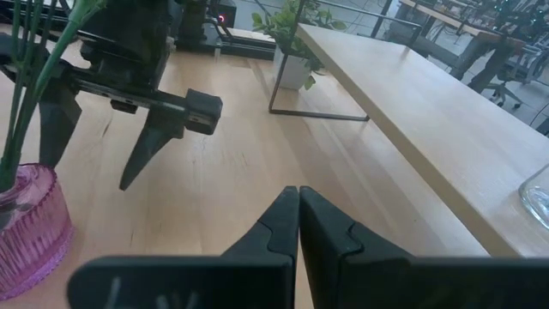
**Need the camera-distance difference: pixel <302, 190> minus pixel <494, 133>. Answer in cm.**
approx. -14.9cm

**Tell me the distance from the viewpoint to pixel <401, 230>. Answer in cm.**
approx. 33.4cm

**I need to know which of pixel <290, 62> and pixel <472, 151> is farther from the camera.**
pixel <290, 62>

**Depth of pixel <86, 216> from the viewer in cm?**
approx. 24.4cm

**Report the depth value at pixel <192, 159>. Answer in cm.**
approx. 33.4cm

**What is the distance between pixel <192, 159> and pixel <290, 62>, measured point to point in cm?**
approx. 25.9cm

